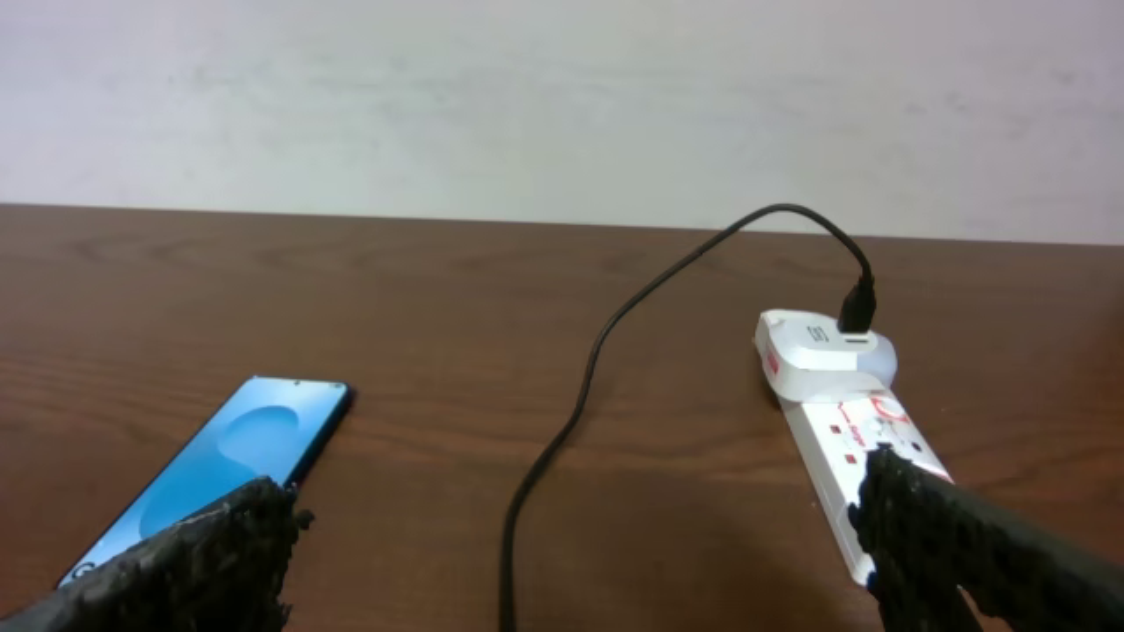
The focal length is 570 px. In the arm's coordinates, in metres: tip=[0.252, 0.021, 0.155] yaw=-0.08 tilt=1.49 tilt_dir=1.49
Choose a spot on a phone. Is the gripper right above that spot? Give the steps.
Phone: pixel (264, 438)
Where the gripper would land: below the picture
Gap right in the picture ≈ -0.169 m
Gap up in the picture ≈ 0.186 m
Picture right, in the arm's axes = (cos(yaw), sin(yaw)) = (cos(-0.08), sin(-0.08)) = (0.997, -0.080)
Picture up, in the arm's axes = (-sin(yaw), cos(yaw)) = (0.080, 0.997)
Move = gap right · picture right + gap up · picture up = -0.169 · (0.997, -0.080) + 0.186 · (0.080, 0.997) = (-0.154, 0.199) m
Target = tip + move = (0.252, 0.021) + (-0.154, 0.199) = (0.098, 0.220) m
Length of the move = √((-0.154)² + 0.199²) = 0.252 m
Lined up (within 0.02 m)? 0.252 ≥ 0.02, so no
